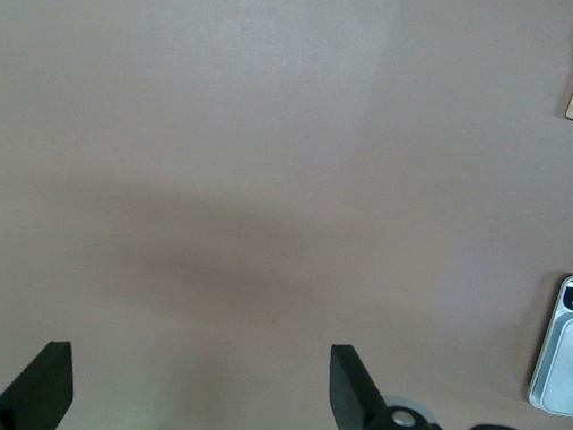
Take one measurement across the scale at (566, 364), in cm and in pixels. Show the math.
True size: about 16.8 cm
Opposite edges: (558, 294), (558, 414)
Size in pixels = 414 - 294 = 120 px
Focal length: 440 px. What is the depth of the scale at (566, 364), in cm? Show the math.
Depth = focal length * true size / size in pixels = 440 * 16.8 / 120 = 61.6 cm
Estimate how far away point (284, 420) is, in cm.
65.1
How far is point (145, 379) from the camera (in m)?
0.64
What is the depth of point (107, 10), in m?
0.55
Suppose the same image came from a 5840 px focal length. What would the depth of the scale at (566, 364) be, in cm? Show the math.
Depth = focal length * true size / size in pixels = 5840 * 16.8 / 120 = 817.6 cm
